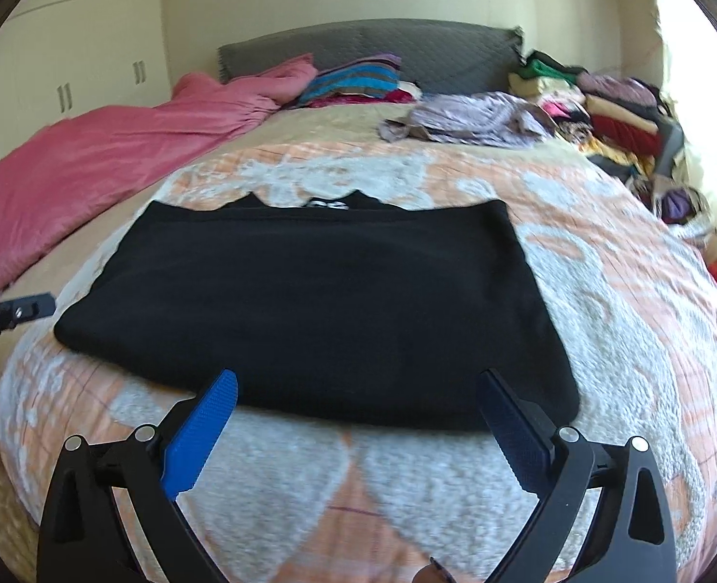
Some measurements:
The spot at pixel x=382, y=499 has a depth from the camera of one hundred nine millimetres.
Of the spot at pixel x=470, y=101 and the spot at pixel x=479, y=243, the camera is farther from the spot at pixel x=470, y=101.
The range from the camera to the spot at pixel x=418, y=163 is four hundred forty-four millimetres.
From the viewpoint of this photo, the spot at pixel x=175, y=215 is two hundred ninety-nine millimetres away.
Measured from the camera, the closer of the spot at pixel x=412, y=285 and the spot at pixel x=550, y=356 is the spot at pixel x=550, y=356.
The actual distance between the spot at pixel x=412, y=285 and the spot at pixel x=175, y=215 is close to two hundred ninety millimetres.
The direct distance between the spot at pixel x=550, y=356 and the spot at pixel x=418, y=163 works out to three hundred eighty-nine millimetres.
